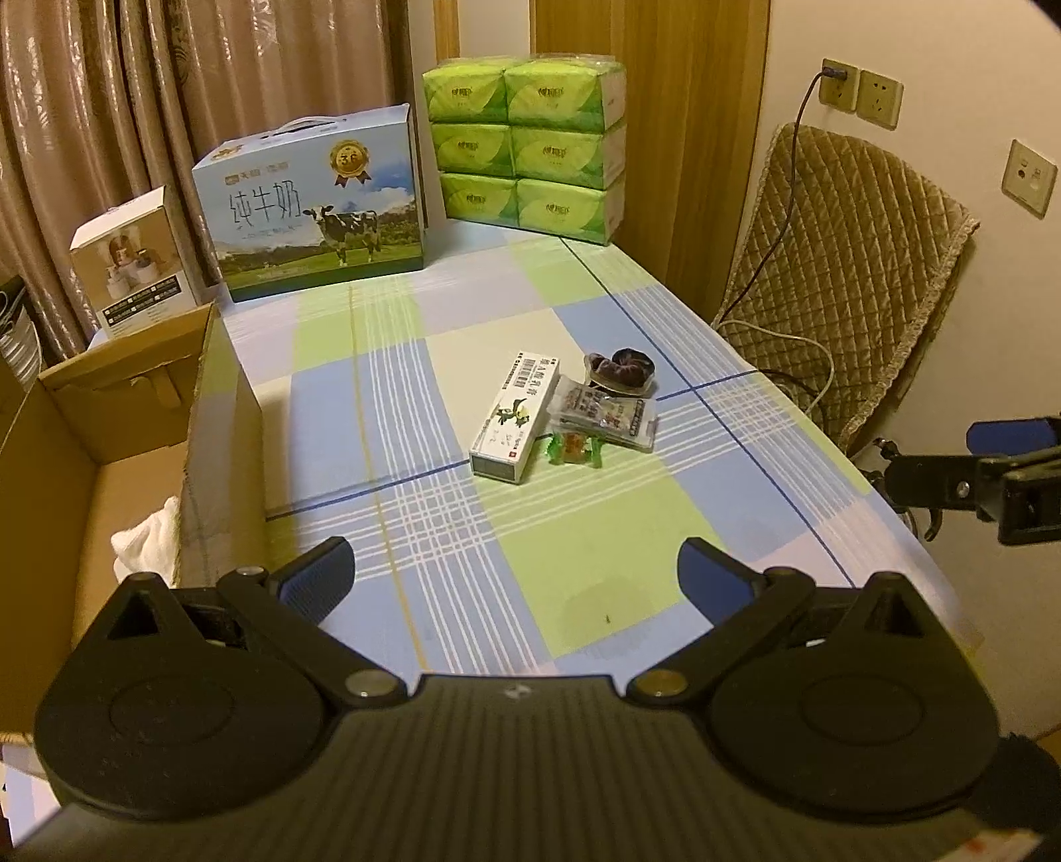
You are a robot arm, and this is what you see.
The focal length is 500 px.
Tell me which is smaller in real life, the white box located at (502, 444) or the cardboard box located at (311, 201).
The white box
To put the cardboard box located at (311, 201) where the quilted tan chair cover located at (856, 276) is, should it go right or left in the photo?
Right
The white box located at (502, 444) is the target. Which way does the white cloth located at (149, 546) have to move in the image to reach it, right or left?
Right
Looking at the white cloth located at (149, 546), would the white box located at (502, 444) have to come closer to the camera or go farther from it to end up there?
Closer
